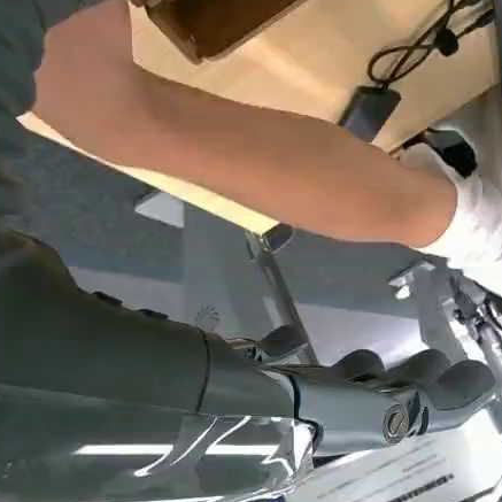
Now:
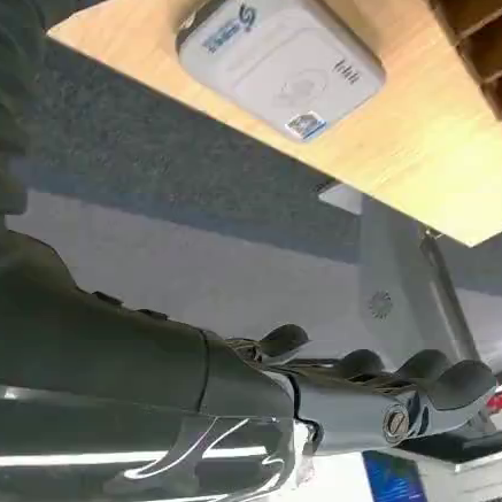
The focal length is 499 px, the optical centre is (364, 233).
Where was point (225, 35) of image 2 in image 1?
out of view
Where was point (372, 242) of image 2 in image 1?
[196, 256]
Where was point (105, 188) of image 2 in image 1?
out of view
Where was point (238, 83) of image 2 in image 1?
out of view
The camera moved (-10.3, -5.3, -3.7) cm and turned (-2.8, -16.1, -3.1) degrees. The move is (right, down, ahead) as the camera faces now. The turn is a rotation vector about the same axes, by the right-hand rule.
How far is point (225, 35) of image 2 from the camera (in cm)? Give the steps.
In image 1: out of view, so can't triangulate
Estimated depth ≈ 27.6 cm
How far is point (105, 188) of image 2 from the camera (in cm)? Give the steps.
In image 1: out of view, so can't triangulate
Estimated depth ≈ 151.0 cm
